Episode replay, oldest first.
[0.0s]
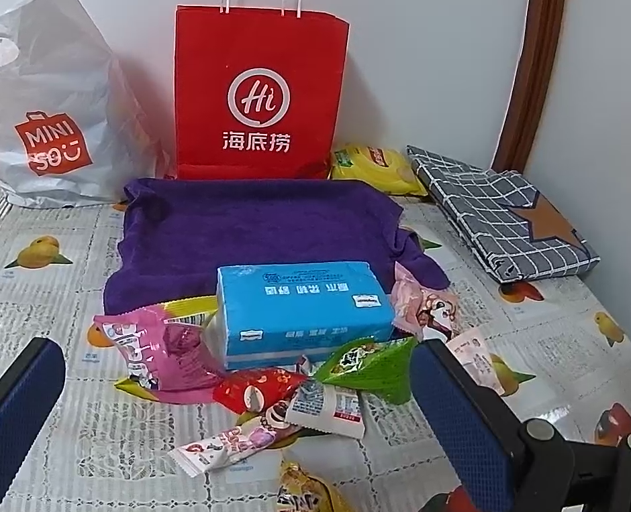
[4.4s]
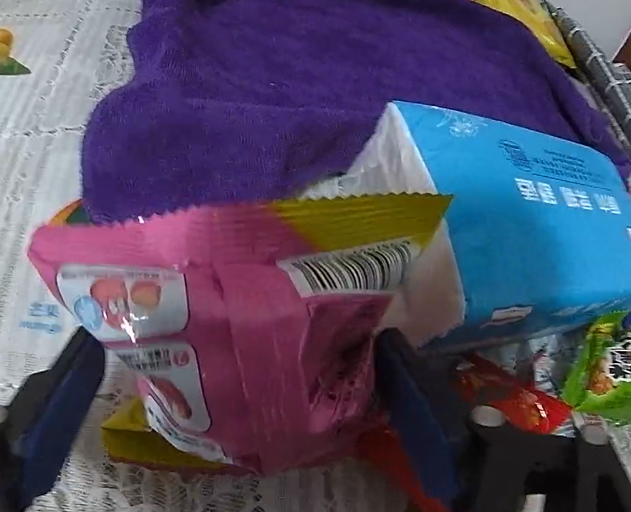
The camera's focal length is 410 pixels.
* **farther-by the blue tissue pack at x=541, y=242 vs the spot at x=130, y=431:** 0.026 meters
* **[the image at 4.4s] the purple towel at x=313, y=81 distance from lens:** 0.220 meters
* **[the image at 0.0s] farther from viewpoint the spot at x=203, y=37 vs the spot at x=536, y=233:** The spot at x=536, y=233
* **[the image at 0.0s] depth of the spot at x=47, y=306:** 0.362 meters
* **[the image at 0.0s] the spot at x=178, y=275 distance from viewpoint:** 0.387 meters
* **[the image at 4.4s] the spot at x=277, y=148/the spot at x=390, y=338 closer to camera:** The spot at x=390, y=338
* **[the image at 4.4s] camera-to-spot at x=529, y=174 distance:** 0.140 meters
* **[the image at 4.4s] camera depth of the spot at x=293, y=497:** 0.119 meters
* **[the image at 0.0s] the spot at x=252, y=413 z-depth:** 0.307 meters
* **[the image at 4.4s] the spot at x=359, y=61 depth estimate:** 0.248 meters
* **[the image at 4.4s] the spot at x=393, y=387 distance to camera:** 0.095 meters
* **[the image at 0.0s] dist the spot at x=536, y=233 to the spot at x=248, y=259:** 0.476 meters
